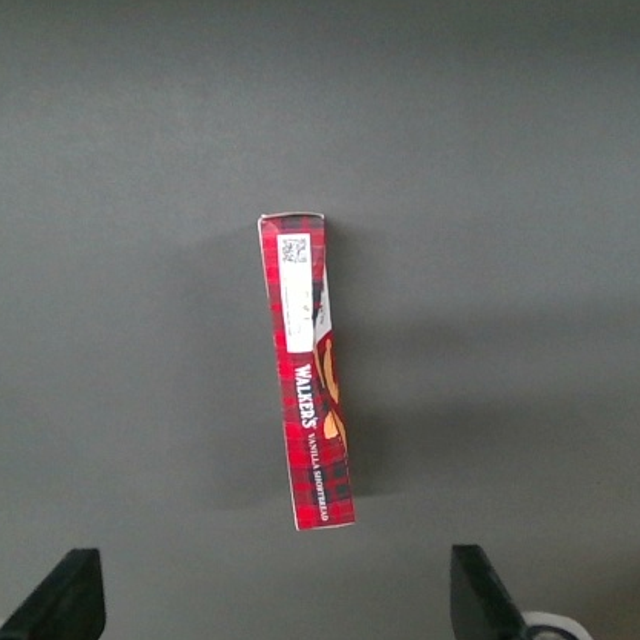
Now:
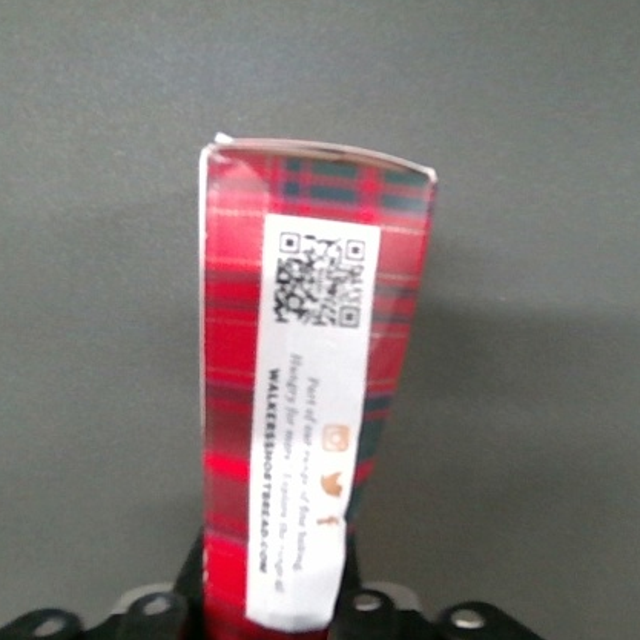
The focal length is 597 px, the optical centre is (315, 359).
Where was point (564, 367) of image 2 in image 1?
[426, 273]
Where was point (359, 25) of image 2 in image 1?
[312, 145]
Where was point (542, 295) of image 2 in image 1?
[410, 243]
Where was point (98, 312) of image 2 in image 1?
[221, 281]
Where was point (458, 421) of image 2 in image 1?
[384, 305]
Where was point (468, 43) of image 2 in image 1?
[359, 144]
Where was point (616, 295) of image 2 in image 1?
[442, 238]
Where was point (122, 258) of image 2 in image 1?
[228, 256]
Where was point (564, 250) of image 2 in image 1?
[415, 223]
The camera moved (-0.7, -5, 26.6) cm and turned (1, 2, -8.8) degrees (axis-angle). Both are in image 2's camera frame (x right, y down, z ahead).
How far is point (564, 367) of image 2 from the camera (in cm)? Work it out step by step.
In image 1: (426, 273)
Lens distortion: small
Corrected for the turn = (426, 273) rotated by (-1, -2, 8.8) degrees = (415, 300)
Shift in x = 415 - 564 = -149 px
Pixels from centre = 415 - 315 = 100 px
Depth = (focal length · move right - pixels from centre · move ahead) / shift = (597 · (-0.7) - 100 · 26.6) / (-149) = (-417.9 - 2660) / (-149) = -3077.9 / (-149) = 20.7 cm
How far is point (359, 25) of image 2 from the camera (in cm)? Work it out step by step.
In image 1: (312, 145)
Lens distortion: small
Corrected for the turn = (312, 145) rotated by (-1, -2, 8.8) degrees = (323, 157)
Shift in y = 157 - 25 = 132 px
Pixels from centre = 157 - 359 = -202 px
Depth = (focal length · move down - pixels from centre · move ahead) / shift = (597 · (-5) - (-202) · 26.6) / 132 = (-2985 - (-5373.2)) / 132 = 2388.2 / 132 = 18.1 cm
